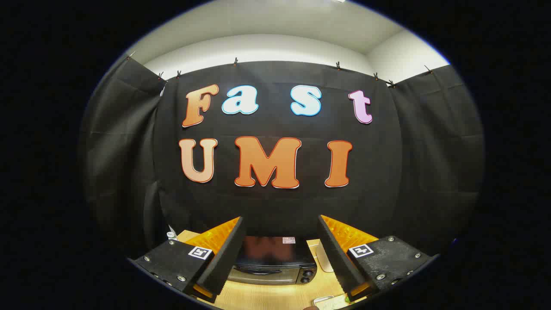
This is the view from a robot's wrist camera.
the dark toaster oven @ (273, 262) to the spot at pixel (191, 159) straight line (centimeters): 76.3
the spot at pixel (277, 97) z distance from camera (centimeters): 76.1
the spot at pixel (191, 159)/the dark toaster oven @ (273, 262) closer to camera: dark toaster oven @ (273, 262)
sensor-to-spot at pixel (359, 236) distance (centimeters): 8.5
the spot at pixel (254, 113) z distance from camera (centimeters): 75.4
